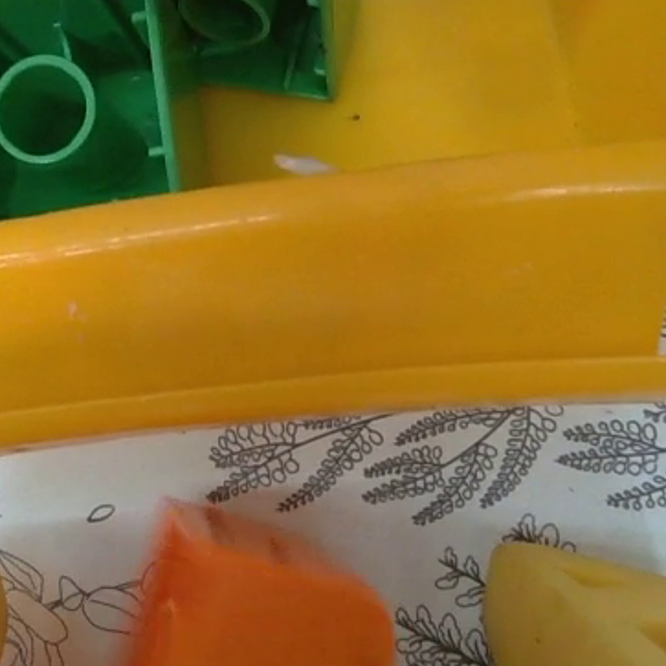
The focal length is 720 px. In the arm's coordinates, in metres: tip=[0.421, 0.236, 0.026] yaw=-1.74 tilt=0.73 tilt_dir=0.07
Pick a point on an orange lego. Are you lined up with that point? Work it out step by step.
Orange lego: pixel (255, 630)
Spot straight below the gripper: (247, 582)
Error right in the image ≈ 0.003 m
Error up in the image ≈ -0.005 m
Image right, in the arm's axes = (cos(yaw), sin(yaw)) = (cos(-1.74), sin(-1.74)) = (-0.168, -0.986)
Image up, in the arm's axes = (-sin(yaw), cos(yaw)) = (0.986, -0.168)
Move = error right × image right + error up × image up = 0.003 × (-0.168, -0.986) + (-0.005) × (0.986, -0.168) = (-0.005, -0.002) m
Target = tip + move = (0.421, 0.236) + (-0.005, -0.002) = (0.416, 0.234) m
Distance to move = √((-0.005)² + (-0.002)²) = 0.005 m
Lined up (within 0.02 m)? 0.005 < 0.02, so yes
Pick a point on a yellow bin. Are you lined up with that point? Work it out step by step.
Yellow bin: pixel (586, 57)
Spot straight below the gripper: (247, 582)
Error right in the image ≈ 0.050 m
Error up in the image ≈ 0.069 m
Image right, in the arm's axes = (cos(yaw), sin(yaw)) = (cos(-1.74), sin(-1.74)) = (-0.168, -0.986)
Image up, in the arm's axes = (-sin(yaw), cos(yaw)) = (0.986, -0.168)
Move = error right × image right + error up × image up = 0.050 × (-0.168, -0.986) + 0.069 × (0.986, -0.168) = (0.060, -0.061) m
Target = tip + move = (0.421, 0.236) + (0.060, -0.061) = (0.481, 0.175) m
Distance to move = √(0.060² + (-0.061)²) = 0.086 m
Lined up (within 0.02 m)? 0.086 ≥ 0.02, so no
